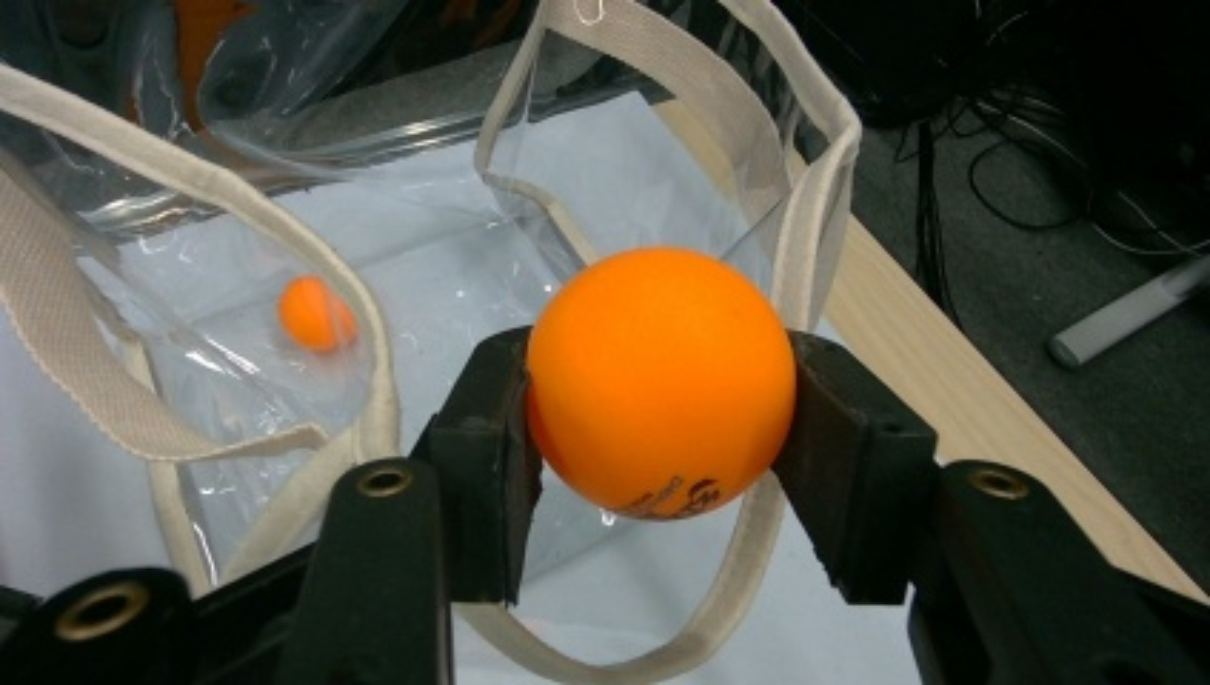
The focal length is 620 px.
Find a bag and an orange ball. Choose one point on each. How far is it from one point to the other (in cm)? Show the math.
Bag: at (523, 206), depth ~ 38.4 cm
Orange ball: at (318, 318), depth ~ 31.0 cm
Difference in the image plane ~ 11.8 cm
Depth difference = 38.4 - 31.0 = 7.4 cm
Total distance = sqrt(difference in the image plane**2 + depth difference**2) = sqrt(11.8**2 + 7.4**2) = 13.9 cm
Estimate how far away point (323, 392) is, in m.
0.32
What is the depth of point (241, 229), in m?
0.35
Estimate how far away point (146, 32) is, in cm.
20.3
